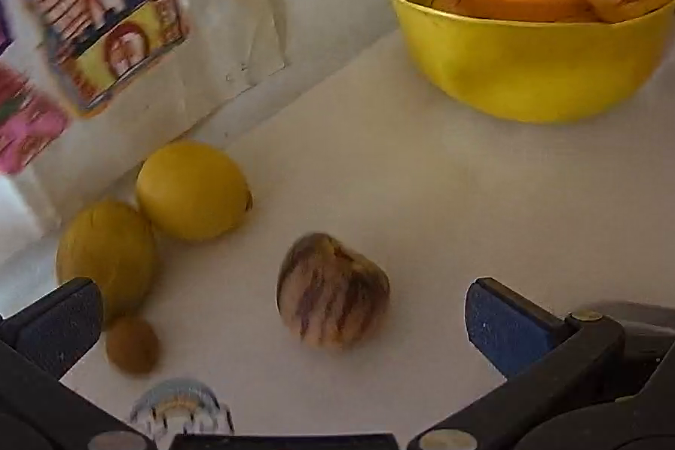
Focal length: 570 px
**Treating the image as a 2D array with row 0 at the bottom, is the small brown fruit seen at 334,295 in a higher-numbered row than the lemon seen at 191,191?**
no

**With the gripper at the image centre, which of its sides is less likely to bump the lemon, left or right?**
right

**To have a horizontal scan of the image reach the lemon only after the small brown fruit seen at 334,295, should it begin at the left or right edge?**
right

